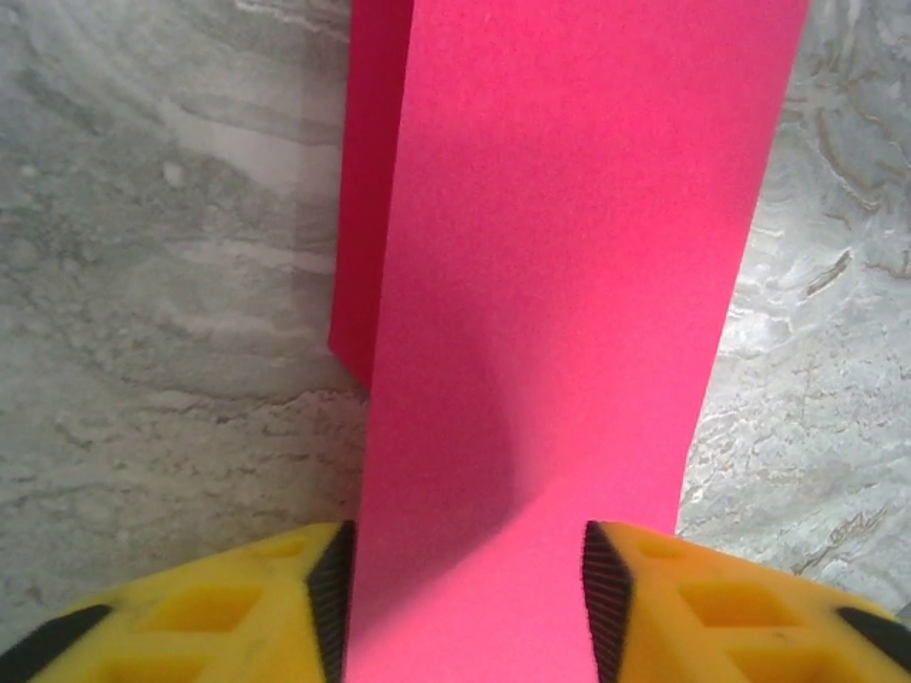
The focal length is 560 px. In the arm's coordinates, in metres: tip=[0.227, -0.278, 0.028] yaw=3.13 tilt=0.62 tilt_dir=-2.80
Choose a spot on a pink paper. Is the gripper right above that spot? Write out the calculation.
Pink paper: pixel (587, 138)
Where the gripper would land: (463, 545)
Offset right in the image ≈ 0.022 m
Offset up in the image ≈ 0.066 m
Image right, in the arm's axes = (cos(yaw), sin(yaw)) = (cos(3.13), sin(3.13)) = (-1.000, 0.012)
Image up, in the arm's axes = (-sin(yaw), cos(yaw)) = (-0.012, -1.000)
Move = offset right · image right + offset up · image up = 0.022 · (-1.000, 0.012) + 0.066 · (-0.012, -1.000) = (-0.023, -0.066) m
New position = tip + move = (0.227, -0.278) + (-0.023, -0.066) = (0.204, -0.344) m
Length of the move = √((-0.023)² + (-0.066)²) = 0.070 m
Lined up (within 0.02 m)? 0.070 ≥ 0.02, so no
